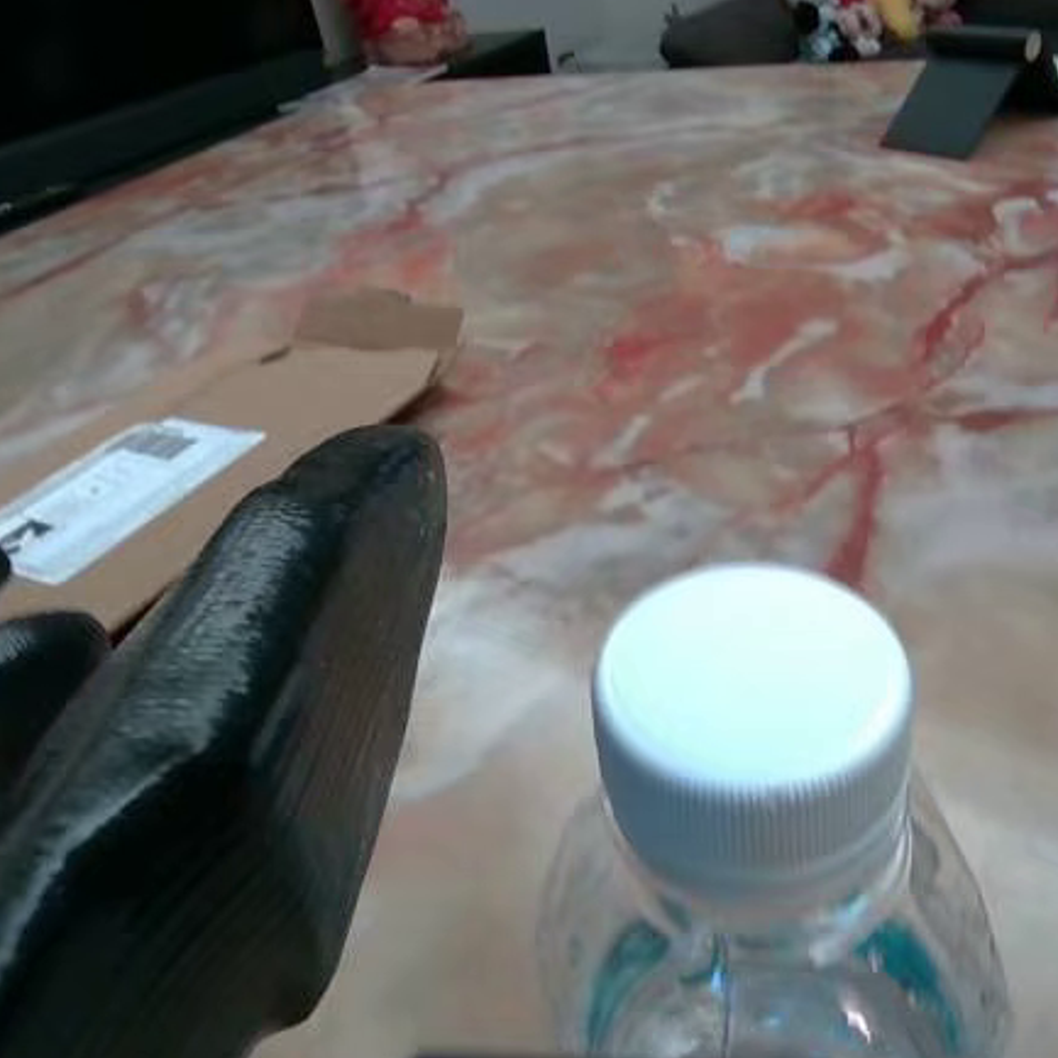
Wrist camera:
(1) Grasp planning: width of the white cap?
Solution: Just about 2.7 centimetres.
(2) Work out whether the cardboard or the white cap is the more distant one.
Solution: The cardboard, I'd say.
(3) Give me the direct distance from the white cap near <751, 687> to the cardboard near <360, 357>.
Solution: It comes to 39.1 centimetres.
